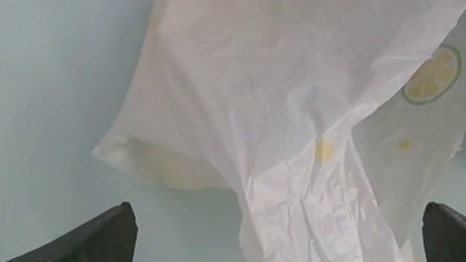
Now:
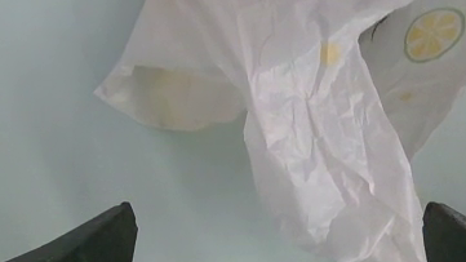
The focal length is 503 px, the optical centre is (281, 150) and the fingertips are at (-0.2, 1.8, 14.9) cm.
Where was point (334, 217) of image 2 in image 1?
out of view
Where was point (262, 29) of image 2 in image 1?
[255, 125]
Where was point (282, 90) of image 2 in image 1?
[277, 194]
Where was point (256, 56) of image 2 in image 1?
[250, 157]
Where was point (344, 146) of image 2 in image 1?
[339, 247]
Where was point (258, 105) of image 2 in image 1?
[254, 210]
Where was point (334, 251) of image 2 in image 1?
out of view
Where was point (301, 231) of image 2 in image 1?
out of view
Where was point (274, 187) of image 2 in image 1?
out of view
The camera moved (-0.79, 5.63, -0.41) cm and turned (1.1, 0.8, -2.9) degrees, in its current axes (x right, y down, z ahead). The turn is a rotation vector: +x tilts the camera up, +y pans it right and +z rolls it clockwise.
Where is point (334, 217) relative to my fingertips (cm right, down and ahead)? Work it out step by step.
Match in image 1: out of view, so can't triangulate
Depth by eye ~ 24.6 cm
Right of the camera = (x - centre x) * depth / focal length = (334 - 281) * 24.6 / 503 = 2.6 cm
Down from the camera = (y - centre y) * depth / focal length = (217 - 150) * 24.6 / 503 = 3.3 cm
Offset = (right, down, depth) - fingertips = (2.6, 3.3, 24.6) - (-0.2, 1.8, 14.9) = (2.8, 1.5, 9.7) cm
If I closed now, would that point be between the fingertips? no
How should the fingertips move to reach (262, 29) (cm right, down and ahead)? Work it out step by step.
Match in image 1: (255, 125)
Lens distortion: small
With the camera's turn undone = (255, 125) rotated by (-1.1, -0.8, 2.9) degrees = (249, 133)
Disparity in y = 133 - 29 = 104 px
Pixels from centre = 133 - 150 = -17 px
Depth = (focal length * move down - pixels from centre * move ahead) / disparity = (503 * 5.63 - (-17) * (-0.41)) / 104 = (2831.89 - 6.97) / 104 = 2824.92 / 104 = 27.2 cm
Right of the camera = (x - centre x) * depth / focal length = (262 - 281) * 27.2 / 503 = -1.0 cm
Down from the camera = (y - centre y) * depth / focal length = (29 - 150) * 27.2 / 503 = -6.5 cm
Offset = (right, down, depth) - fingertips = (-1.0, -6.5, 27.2) - (-0.2, 1.8, 14.9) = (-0.8, -8.3, 12.3) cm
If I closed now, would that point be between the fingertips? no
